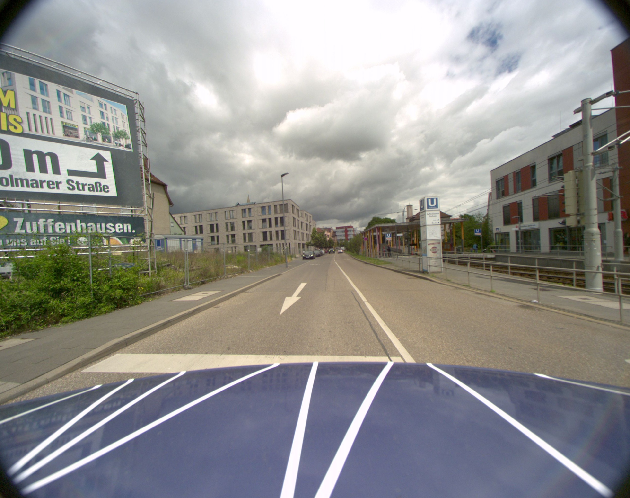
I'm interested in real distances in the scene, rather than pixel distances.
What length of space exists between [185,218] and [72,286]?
70.4 metres

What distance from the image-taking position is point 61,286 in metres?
5.00

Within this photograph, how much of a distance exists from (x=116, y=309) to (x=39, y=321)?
1.36 m

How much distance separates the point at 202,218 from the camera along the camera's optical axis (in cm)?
6425

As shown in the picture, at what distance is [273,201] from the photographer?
188 feet

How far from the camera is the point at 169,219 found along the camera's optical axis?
96.9ft

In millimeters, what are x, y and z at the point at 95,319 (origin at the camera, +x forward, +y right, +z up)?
(5301, -5297, -1620)

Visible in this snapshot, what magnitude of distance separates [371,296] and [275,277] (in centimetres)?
668

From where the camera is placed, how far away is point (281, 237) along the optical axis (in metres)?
57.1

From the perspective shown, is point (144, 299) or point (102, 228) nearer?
point (144, 299)

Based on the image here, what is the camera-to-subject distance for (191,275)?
399 inches

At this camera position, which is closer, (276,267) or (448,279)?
(448,279)

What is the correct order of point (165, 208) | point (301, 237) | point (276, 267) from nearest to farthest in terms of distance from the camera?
point (276, 267)
point (165, 208)
point (301, 237)

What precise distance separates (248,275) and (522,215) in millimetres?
34489

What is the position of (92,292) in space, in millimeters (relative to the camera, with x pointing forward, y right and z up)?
(5405, -5473, -1002)

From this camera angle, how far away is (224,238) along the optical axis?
62078mm

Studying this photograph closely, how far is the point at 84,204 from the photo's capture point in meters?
7.16

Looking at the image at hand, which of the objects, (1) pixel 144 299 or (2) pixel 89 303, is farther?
(1) pixel 144 299

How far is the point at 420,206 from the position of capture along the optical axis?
1205 cm

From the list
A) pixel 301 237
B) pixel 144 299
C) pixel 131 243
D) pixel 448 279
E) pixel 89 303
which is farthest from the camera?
pixel 301 237

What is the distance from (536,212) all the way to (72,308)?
38.7 m

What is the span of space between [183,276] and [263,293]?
3.83 metres

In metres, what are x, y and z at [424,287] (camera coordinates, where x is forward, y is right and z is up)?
(9.41, 4.61, -1.51)
